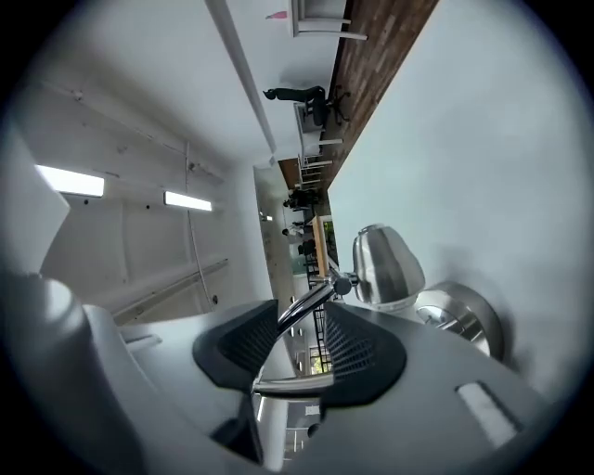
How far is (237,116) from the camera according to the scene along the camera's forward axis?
77.93 inches

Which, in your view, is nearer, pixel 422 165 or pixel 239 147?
pixel 422 165

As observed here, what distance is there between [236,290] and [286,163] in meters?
4.48

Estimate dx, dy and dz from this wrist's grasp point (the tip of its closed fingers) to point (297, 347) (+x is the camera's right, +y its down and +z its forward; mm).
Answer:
(-112, 4234, 4241)

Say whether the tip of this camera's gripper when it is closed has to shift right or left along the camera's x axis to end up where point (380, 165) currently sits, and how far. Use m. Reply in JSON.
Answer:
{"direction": "right", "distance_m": 0.167}

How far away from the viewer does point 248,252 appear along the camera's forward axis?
3946 millimetres

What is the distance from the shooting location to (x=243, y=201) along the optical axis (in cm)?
387.4

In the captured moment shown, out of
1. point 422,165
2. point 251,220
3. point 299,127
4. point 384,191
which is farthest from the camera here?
point 251,220

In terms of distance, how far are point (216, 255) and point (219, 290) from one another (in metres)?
1.01

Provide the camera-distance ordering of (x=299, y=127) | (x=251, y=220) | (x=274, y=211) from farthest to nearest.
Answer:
(x=274, y=211)
(x=251, y=220)
(x=299, y=127)

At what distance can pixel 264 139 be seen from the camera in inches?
114.43

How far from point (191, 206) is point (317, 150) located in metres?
3.54

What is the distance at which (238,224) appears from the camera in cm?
390.6

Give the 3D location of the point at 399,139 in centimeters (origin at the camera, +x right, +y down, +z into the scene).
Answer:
(15.6, -14.8, 16.7)

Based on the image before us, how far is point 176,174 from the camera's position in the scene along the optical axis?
2170mm

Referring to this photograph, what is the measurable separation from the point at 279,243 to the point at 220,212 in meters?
2.35

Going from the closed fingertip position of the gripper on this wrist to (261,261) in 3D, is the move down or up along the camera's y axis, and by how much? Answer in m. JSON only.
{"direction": "down", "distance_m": 0.768}

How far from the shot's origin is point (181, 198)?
1.81 metres

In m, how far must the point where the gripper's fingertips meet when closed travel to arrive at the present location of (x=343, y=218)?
0.51

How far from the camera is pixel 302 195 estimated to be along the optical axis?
4.88 meters

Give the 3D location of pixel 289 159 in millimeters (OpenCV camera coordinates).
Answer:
(-367, -2368, 4113)

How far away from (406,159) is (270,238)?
17.017ft

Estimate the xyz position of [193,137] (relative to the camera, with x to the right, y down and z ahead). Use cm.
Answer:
(-221.5, -197.9, 210.5)

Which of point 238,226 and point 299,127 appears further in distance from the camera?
point 238,226

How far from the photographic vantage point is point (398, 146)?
0.17 m

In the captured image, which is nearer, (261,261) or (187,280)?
(187,280)

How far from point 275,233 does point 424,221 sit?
5133mm
